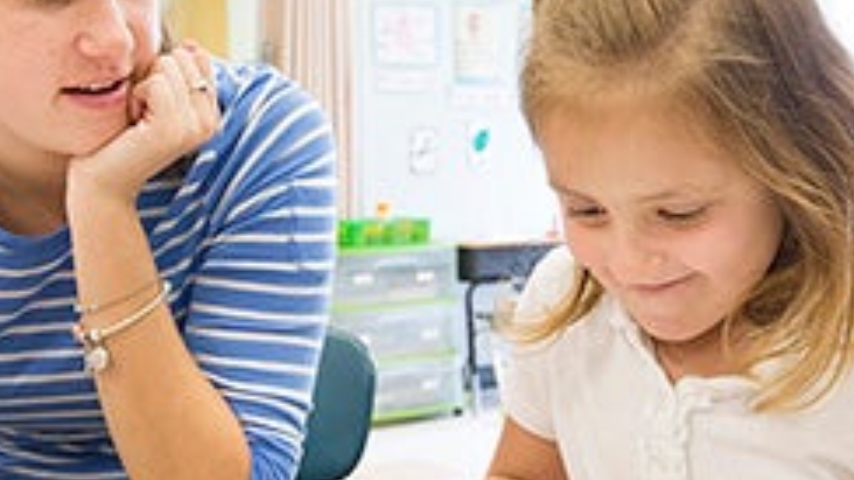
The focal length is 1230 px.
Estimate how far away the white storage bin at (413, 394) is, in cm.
418.4
